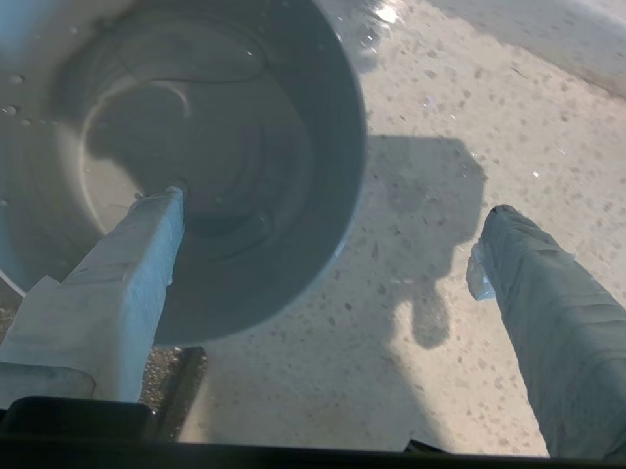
Is the spot at pixel x=470, y=436 nearer the camera than the worktop at pixel x=461, y=131 is? Return a boolean. false
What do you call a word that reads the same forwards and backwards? A palindrome
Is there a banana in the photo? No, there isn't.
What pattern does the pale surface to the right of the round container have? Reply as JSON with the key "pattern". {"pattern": "speckled"}
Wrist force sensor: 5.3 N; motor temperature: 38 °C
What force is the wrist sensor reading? 5.3 N
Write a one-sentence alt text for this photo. Two wrapped gripper fingers reach over a round grey container and a pale surface with shadows across it.
